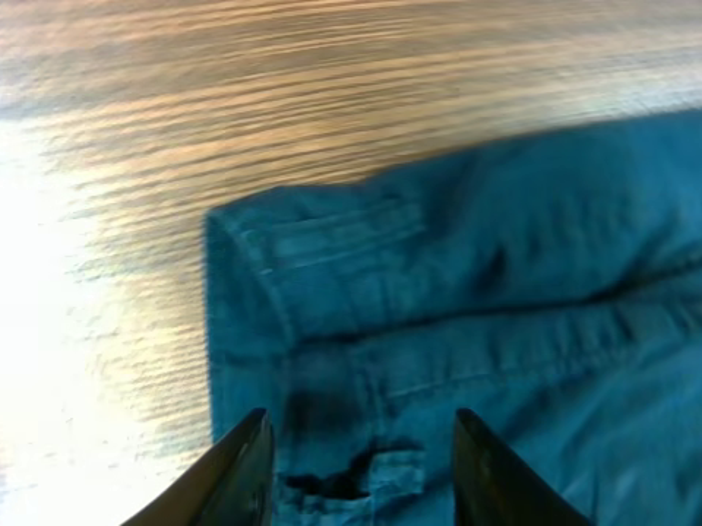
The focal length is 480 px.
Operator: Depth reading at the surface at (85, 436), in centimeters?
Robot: about 12.8 centimeters
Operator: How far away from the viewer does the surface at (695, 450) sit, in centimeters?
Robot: about 14.3 centimeters
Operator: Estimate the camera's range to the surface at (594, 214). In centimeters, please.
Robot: about 14.3 centimeters
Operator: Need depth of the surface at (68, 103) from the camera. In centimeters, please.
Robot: about 11.9 centimeters
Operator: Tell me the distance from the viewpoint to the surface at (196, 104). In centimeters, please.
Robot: about 12.5 centimeters
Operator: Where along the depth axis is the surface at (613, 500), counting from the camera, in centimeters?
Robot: about 13.6 centimeters
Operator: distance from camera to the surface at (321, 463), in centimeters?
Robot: about 11.0 centimeters
